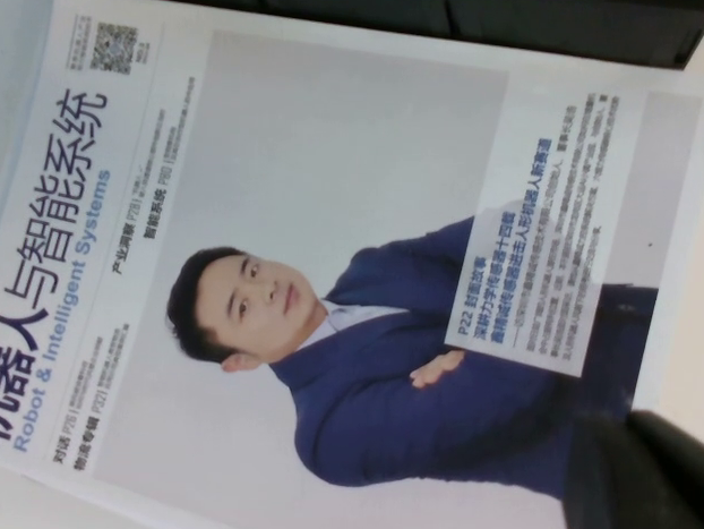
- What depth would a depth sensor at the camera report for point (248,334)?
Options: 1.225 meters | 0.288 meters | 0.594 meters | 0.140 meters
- 0.288 meters
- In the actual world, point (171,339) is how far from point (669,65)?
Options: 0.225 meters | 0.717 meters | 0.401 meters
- 0.225 meters
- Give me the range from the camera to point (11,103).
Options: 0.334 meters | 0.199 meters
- 0.334 meters
